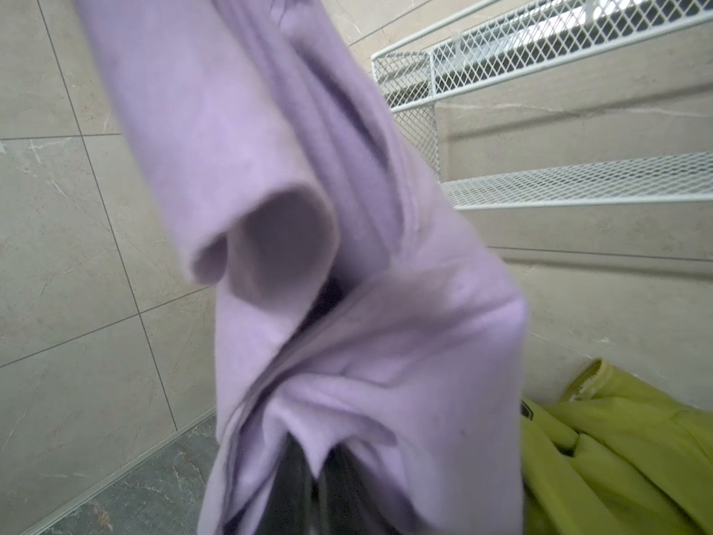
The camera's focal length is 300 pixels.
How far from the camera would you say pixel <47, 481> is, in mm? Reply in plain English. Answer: I'd estimate 368 mm.
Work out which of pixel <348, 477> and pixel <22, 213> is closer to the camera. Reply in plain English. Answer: Pixel <348, 477>, it seems.
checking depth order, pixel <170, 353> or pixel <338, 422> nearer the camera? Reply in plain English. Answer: Should be pixel <338, 422>.
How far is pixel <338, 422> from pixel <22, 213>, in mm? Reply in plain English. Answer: Somewhere around 498 mm.
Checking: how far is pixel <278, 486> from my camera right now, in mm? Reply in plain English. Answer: The camera is 65 mm from pixel <278, 486>.
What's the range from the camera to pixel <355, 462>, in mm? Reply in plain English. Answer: 77 mm, roughly.
